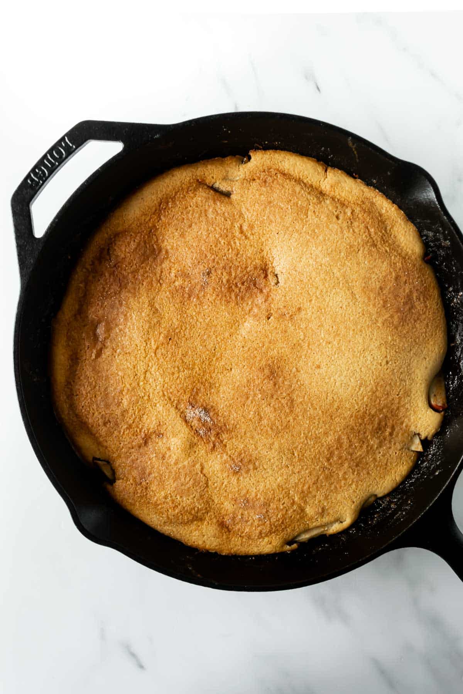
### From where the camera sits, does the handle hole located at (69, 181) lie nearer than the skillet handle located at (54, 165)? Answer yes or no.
no

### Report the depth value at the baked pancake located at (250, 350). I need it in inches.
20.8 inches

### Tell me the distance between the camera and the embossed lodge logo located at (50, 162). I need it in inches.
19.7 inches

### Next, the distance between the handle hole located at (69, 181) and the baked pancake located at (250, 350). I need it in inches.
7.2 inches

